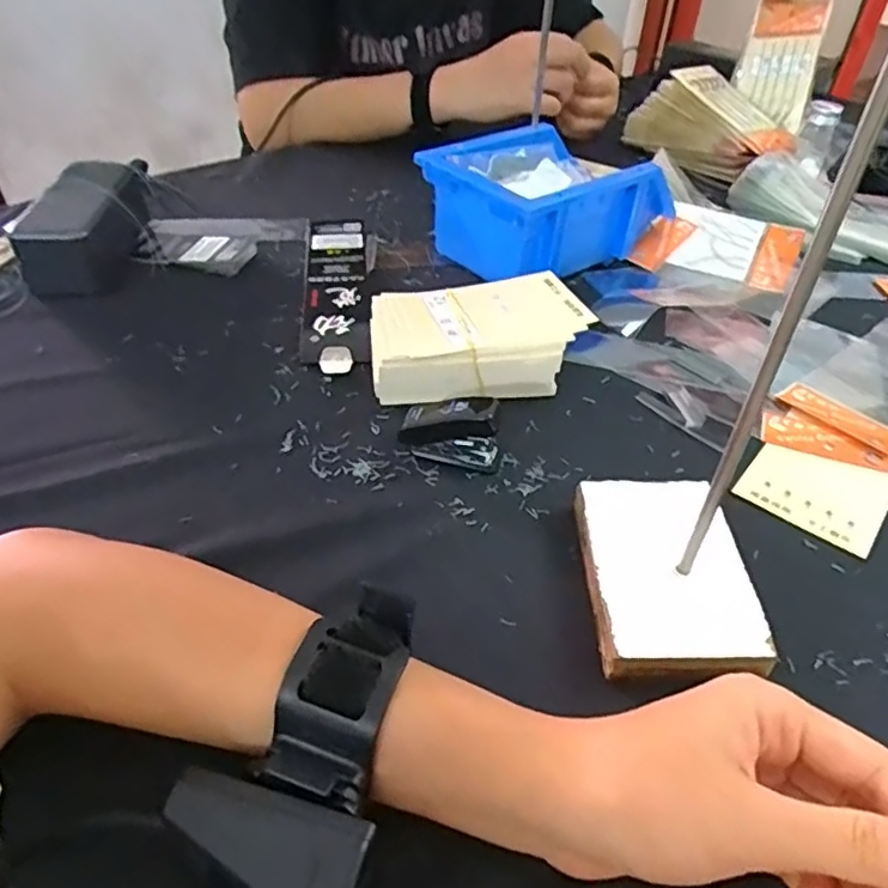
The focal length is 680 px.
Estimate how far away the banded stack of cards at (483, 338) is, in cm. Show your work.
Edge pixels: (370, 335), (597, 321)
Real span: about 14.6 cm
Span in the image = sqrt((597 - 370)^2 + (335 - 321)^2) = 227 px
Distance = focal length * real span / span in the image = 680 * 14.6 / 227 = 43.7 cm
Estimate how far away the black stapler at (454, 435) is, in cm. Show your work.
Edge pixels: (397, 435), (495, 435)
Real span: about 5.4 cm
Span in the image = 495 - 397 = 98 px
Distance = focal length * real span / span in the image = 680 * 5.4 / 98 = 37.5 cm
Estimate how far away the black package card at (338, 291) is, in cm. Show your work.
Edge pixels: (319, 221), (318, 364)
Real span: about 10.8 cm
Span in the image = sqrt((319 - 318)^2 + (364 - 221)^2) = 143 px
Distance = focal length * real span / span in the image = 680 * 10.8 / 143 = 51.4 cm
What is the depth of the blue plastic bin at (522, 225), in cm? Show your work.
Edge pixels: (434, 233), (665, 175)
Real span: about 19.3 cm
Span in the image = sqrt((665 - 434)^2 + (233 - 175)^2) = 238 px
Distance = focal length * real span / span in the image = 680 * 19.3 / 238 = 55.1 cm
